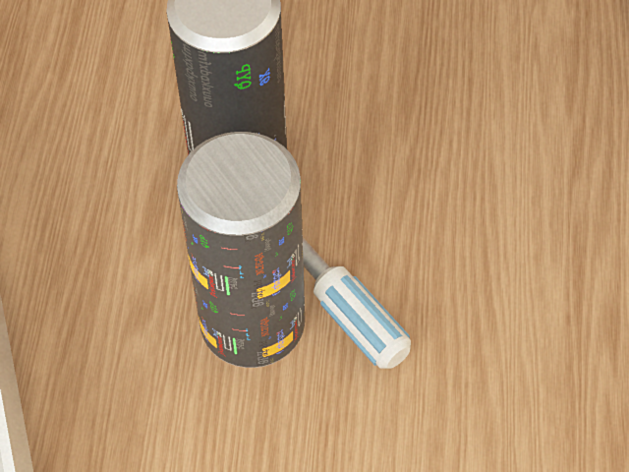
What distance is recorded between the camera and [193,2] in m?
0.664

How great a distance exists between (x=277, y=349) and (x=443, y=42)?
0.737 feet

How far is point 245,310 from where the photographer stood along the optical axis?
65.9cm

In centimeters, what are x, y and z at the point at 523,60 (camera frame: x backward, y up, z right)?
(-81.4, 9.9, 11.8)

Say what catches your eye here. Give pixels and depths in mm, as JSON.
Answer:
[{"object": "screwdriver", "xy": [357, 312], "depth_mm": 707}]

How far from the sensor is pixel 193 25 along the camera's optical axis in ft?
2.156

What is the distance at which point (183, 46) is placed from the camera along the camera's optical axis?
0.663 meters

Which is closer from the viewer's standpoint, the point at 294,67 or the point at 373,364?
the point at 373,364

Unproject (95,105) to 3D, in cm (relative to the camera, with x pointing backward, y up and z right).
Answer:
(-80.0, 7.3, -12.2)

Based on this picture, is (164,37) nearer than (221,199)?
No

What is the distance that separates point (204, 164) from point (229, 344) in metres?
0.113

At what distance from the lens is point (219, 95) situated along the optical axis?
0.683 metres

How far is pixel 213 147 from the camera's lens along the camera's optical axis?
0.621 m

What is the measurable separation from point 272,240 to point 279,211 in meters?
0.015

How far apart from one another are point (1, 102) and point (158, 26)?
0.101 m

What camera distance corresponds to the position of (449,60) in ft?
2.673

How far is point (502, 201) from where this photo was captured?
0.765 m

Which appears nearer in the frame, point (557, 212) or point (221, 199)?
point (221, 199)
